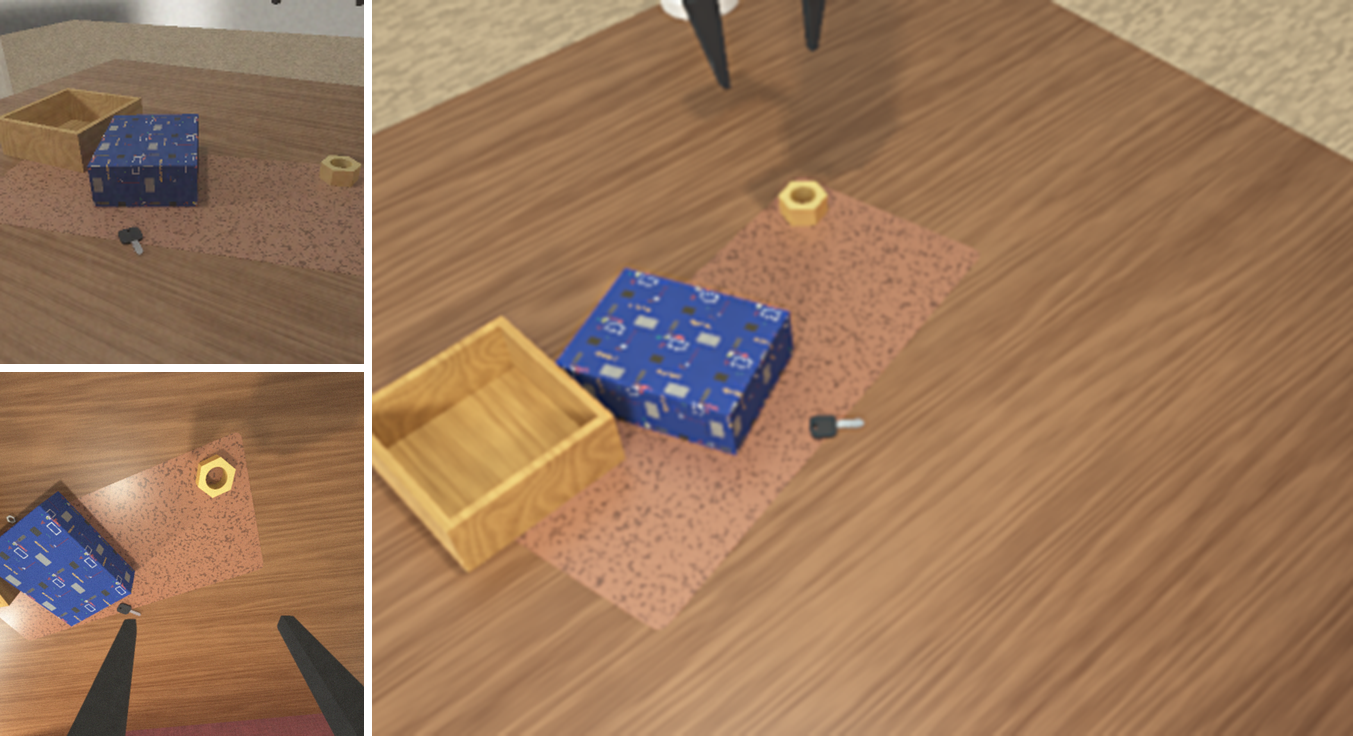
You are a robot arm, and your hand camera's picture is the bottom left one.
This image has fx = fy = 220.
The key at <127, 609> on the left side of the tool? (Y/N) Y
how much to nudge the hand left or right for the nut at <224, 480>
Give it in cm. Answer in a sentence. Seen from the wrist camera, the nut at <224, 480> is offset from the fingertips by 4.9 centimetres to the right.
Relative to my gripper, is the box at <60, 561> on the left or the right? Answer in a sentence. Aligning the TCP with the box at <60, 561> requires a shift to the left.
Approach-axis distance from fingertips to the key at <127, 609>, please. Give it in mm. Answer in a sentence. Along where the gripper points, the separation between its tips and the key at <127, 609> is 188 millimetres.
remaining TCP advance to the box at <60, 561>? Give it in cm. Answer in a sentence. The remaining forward travel before the fingers are even with the box at <60, 561> is 13.9 centimetres.
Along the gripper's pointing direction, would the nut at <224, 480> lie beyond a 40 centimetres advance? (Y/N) N
